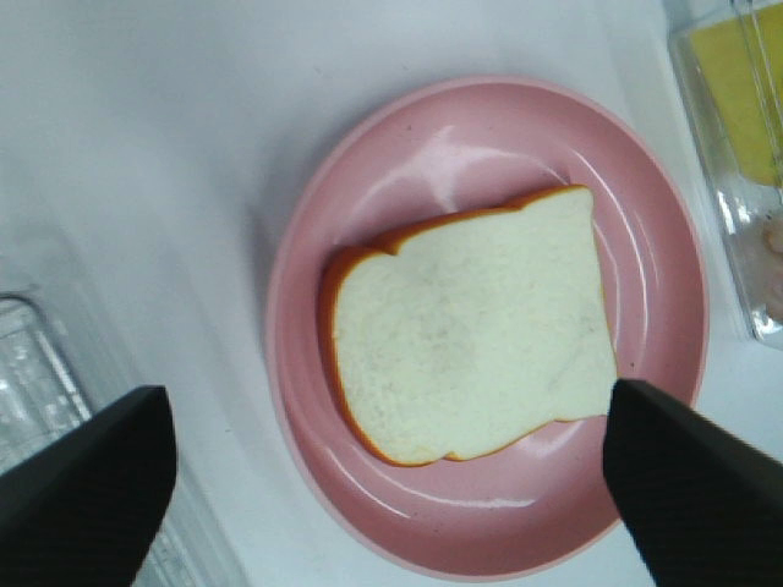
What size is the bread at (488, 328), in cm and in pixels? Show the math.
Real size ≈ 12.8 cm
Edges: (326, 370), (602, 300)
Size in pixels = √((602 - 326)² + (370 - 300)²) = 285 px
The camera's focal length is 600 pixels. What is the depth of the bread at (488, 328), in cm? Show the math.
Distance from the camera = focal length · real size / size in pixels = 600 · 12.8 / 285 = 26.9 cm
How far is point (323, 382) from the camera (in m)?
0.25
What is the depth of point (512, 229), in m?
0.26
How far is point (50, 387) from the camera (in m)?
0.22
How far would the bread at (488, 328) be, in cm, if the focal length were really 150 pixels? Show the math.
Distance from the camera = focal length · real size / size in pixels = 150 · 12.8 / 285 = 6.7 cm
